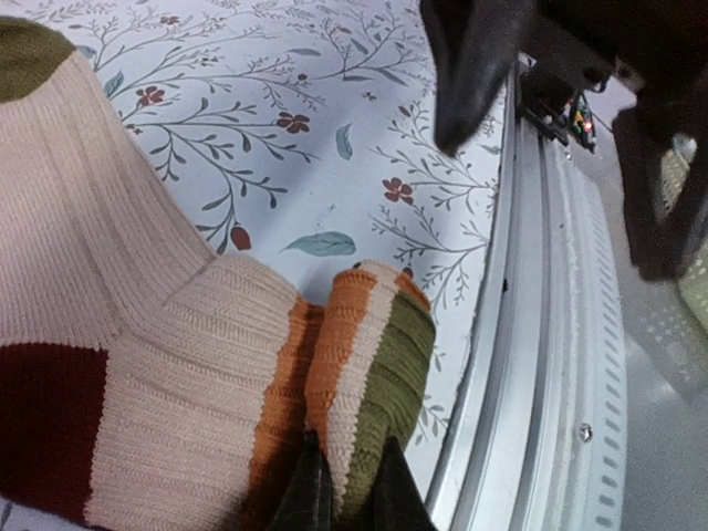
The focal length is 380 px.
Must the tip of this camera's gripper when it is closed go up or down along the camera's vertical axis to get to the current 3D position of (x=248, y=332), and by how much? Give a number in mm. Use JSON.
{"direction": "up", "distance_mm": 32}

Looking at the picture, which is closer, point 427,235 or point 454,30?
point 454,30

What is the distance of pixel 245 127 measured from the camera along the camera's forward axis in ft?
0.539

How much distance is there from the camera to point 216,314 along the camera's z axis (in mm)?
100

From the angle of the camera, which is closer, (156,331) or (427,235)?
(156,331)

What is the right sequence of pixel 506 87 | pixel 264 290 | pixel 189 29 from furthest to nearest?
1. pixel 506 87
2. pixel 189 29
3. pixel 264 290

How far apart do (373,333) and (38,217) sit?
109mm

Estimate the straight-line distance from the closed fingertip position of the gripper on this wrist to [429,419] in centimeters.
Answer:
4.4

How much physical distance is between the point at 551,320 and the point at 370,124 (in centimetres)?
14.9

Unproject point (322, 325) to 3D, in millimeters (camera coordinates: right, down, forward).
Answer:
(-8, 18, 101)

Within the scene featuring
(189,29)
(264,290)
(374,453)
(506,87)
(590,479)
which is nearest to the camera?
(374,453)

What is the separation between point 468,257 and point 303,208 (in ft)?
0.279

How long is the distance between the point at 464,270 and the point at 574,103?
408mm

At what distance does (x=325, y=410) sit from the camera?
80mm

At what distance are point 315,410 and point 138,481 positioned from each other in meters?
0.048

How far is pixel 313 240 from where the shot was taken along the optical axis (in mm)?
147

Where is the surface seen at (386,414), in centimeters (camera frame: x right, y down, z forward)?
(0.8, 3.6, 8.3)

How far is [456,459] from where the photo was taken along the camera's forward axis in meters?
0.122

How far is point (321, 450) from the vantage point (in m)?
0.075

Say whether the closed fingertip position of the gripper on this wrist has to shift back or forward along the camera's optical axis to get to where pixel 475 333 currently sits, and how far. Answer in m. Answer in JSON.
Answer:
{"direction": "forward", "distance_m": 0.064}

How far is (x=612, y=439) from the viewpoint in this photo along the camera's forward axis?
0.519ft

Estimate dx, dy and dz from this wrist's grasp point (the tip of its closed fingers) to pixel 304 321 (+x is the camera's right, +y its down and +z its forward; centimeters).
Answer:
(-1.4, -3.4, 1.8)

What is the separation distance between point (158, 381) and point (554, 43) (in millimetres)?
161

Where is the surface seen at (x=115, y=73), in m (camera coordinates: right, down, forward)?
(-0.119, -0.095, 0.149)

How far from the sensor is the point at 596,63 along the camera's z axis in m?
0.099

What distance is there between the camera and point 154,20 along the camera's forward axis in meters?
0.184

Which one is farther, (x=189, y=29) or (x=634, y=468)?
(x=189, y=29)
